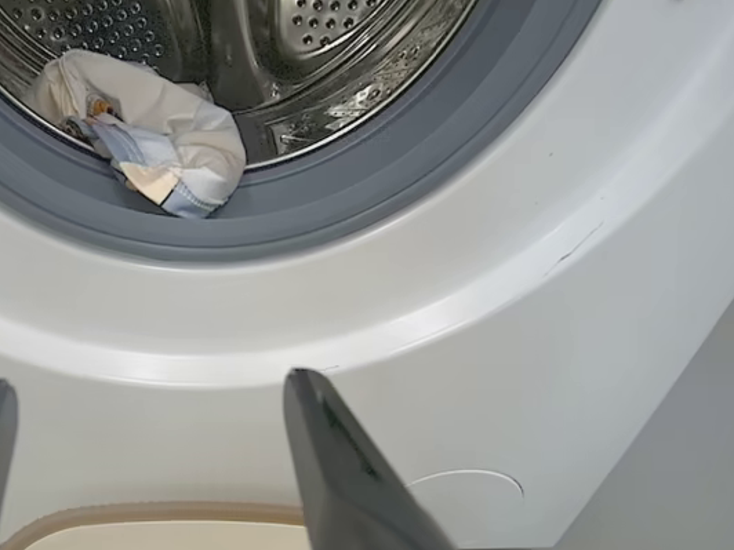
| camera range to the spot at <251, 262> | 35 centimeters. |
| spatial distance the spot at <251, 262> to the spot at <251, 207> | 3 centimeters. |
| 3D dist the spot at <80, 476> to the spot at <687, 541> | 49 centimeters. |
| the spot at <421, 110> camera range | 34 centimeters. |
| depth of the spot at <289, 269> | 36 centimeters. |
| farther one between the spot at <251, 207> and the spot at <636, 473> | The spot at <636, 473>. |
| the spot at <687, 541> z distance from camera | 63 centimeters. |
